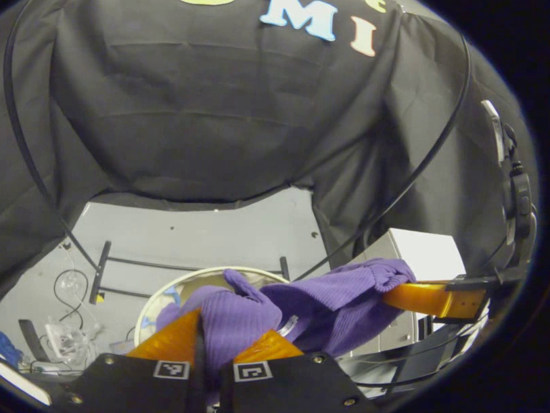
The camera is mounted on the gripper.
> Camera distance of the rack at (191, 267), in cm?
93.4 cm
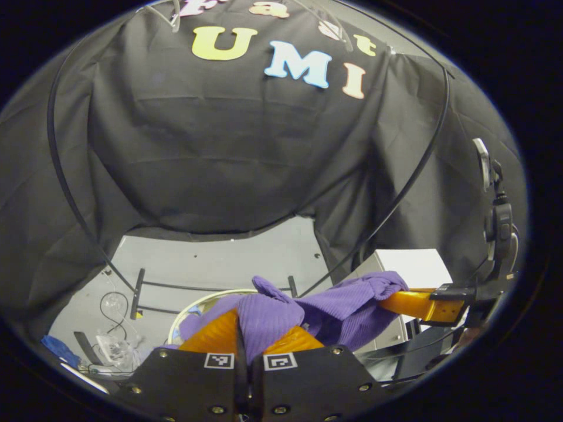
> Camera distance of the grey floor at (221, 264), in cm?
106.1 cm
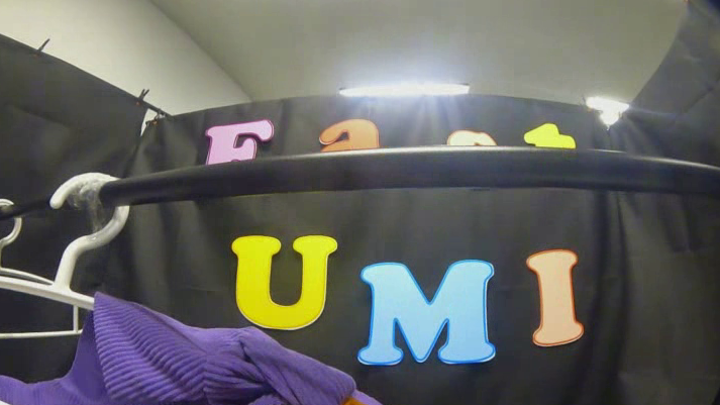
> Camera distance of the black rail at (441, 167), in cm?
12.8 cm
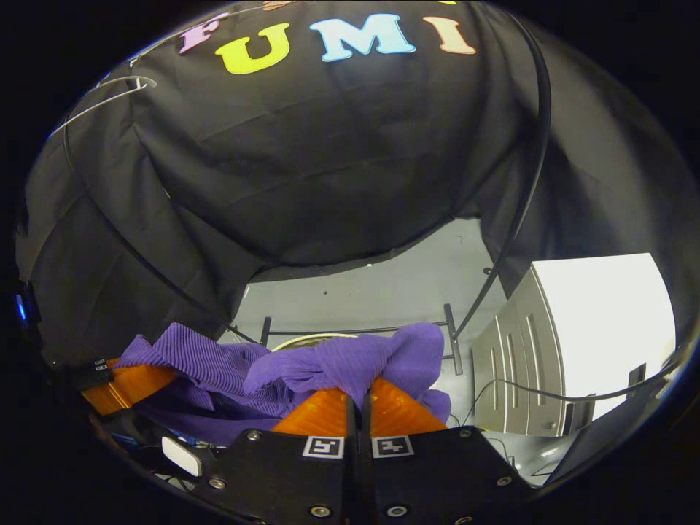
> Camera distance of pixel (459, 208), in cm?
113.4 cm
